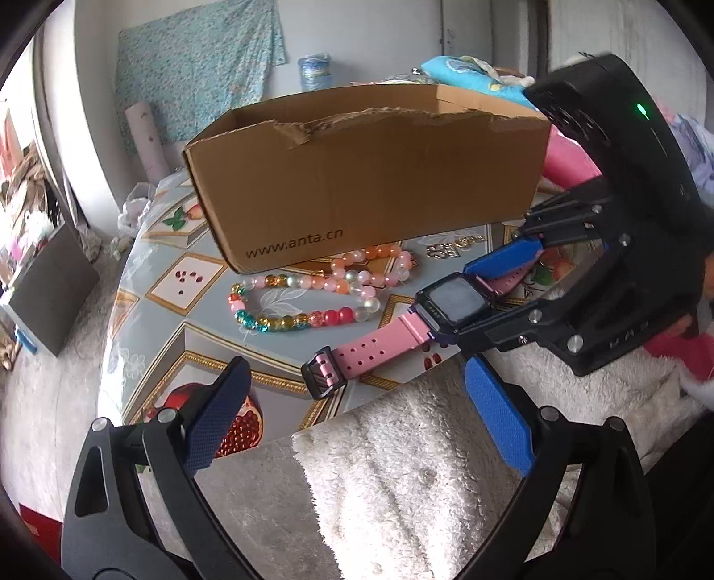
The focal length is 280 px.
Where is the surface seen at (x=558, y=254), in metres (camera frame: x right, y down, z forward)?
(0.188, -0.028, 0.207)

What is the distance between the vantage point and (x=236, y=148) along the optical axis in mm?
139

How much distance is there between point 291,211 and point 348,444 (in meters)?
0.156

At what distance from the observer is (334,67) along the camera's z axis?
5.661ft

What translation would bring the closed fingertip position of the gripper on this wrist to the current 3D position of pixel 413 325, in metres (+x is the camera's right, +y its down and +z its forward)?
(0.032, -0.011, 0.025)

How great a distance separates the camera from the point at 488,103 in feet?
0.796

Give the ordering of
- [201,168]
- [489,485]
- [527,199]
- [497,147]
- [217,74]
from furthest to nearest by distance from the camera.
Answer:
[217,74]
[527,199]
[497,147]
[201,168]
[489,485]

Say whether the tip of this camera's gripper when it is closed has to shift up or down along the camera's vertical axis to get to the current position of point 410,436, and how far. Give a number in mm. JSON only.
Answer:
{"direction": "down", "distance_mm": 51}

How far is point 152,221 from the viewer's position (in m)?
0.311

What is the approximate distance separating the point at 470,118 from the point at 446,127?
0.070ft

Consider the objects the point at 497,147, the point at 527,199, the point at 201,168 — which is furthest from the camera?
the point at 527,199

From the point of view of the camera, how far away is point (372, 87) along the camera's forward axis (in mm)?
320

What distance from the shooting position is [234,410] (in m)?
0.090

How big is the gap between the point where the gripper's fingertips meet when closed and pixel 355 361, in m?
0.016

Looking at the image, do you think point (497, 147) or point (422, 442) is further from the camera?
point (497, 147)

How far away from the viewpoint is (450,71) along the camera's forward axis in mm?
698

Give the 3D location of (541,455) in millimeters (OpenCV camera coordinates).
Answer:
(47, 44, 48)

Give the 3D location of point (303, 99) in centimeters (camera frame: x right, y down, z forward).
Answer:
(-7.5, -25.2, 30.7)

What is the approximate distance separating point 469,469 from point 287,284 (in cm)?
17.3

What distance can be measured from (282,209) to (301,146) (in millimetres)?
47

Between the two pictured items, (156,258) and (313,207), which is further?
(156,258)

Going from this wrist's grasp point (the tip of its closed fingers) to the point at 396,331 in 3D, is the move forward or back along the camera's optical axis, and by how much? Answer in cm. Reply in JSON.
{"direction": "forward", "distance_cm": 2.5}

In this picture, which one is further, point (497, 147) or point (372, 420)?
point (497, 147)

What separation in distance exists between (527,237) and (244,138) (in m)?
0.188

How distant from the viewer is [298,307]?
186mm

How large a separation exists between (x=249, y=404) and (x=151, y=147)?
6.947 feet

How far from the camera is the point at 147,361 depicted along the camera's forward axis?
153 mm
